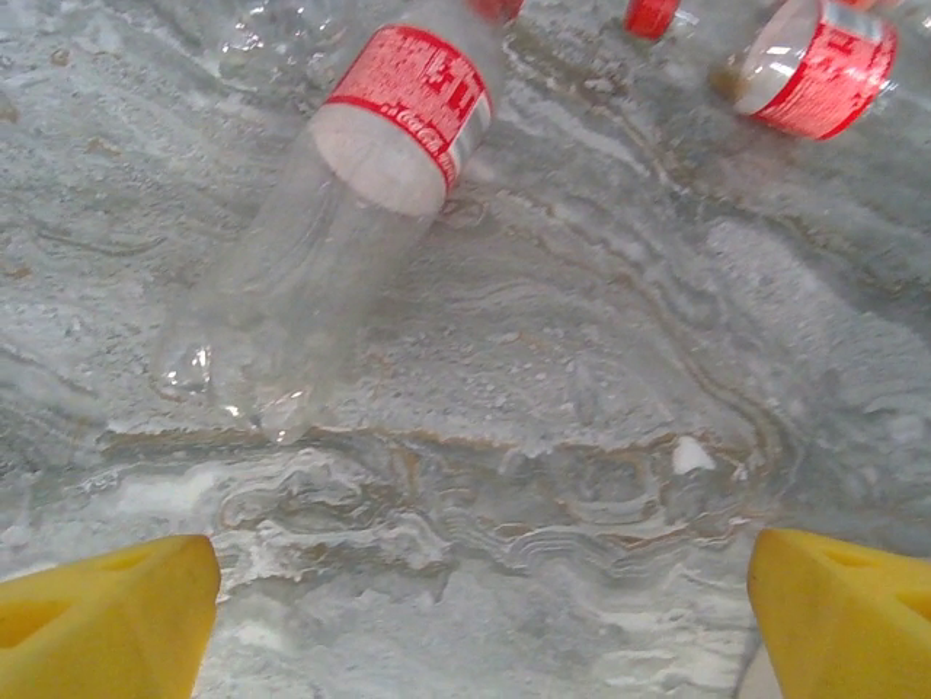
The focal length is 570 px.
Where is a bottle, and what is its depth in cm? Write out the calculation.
Position in the image: (259, 338)
Edge pixels: (287, 164), (417, 241)
Span in pixels = √((417 − 287)² + (241 − 164)²) = 151 px
True span ≈ 5.9 cm
Distance from the camera = focal length × true span / span in pixels = 570 × 5.9 / 151 = 22.3 cm
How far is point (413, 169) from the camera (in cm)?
21.7
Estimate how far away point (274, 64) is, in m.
0.27
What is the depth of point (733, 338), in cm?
29.2
